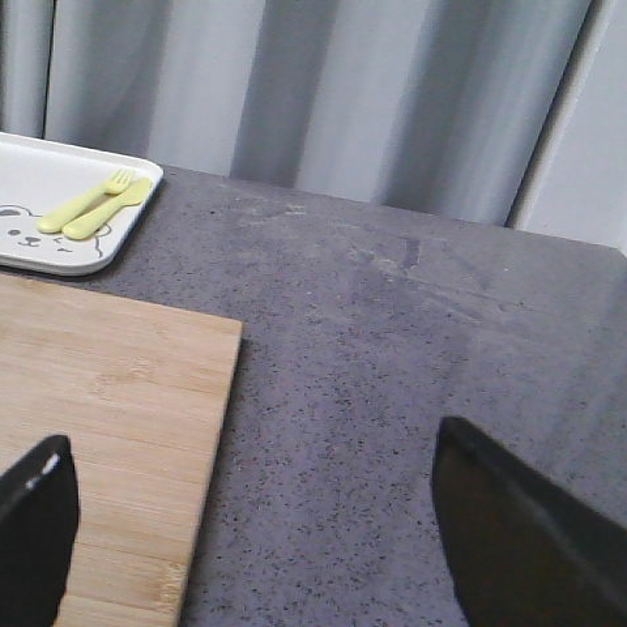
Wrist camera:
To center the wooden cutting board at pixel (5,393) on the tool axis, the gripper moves 13.2 centimeters left and 9.5 centimeters down.
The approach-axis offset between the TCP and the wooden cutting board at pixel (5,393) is 20.2 centimeters.
